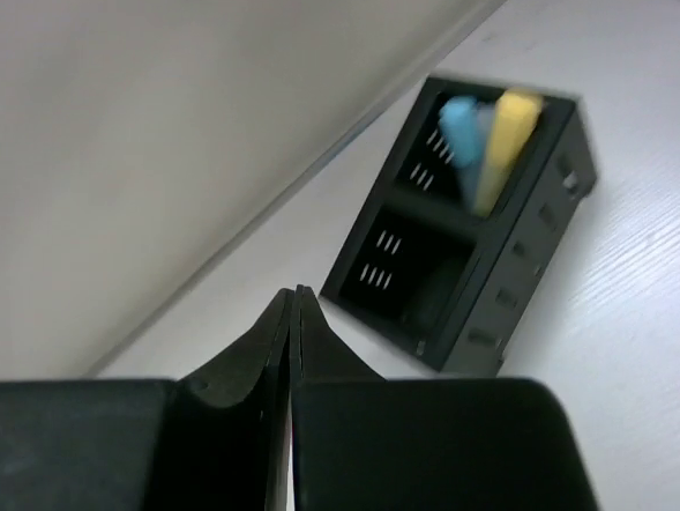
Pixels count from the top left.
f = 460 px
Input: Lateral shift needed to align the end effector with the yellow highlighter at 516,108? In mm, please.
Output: 125 mm right.
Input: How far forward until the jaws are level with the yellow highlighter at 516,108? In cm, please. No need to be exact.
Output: Something like 15 cm.
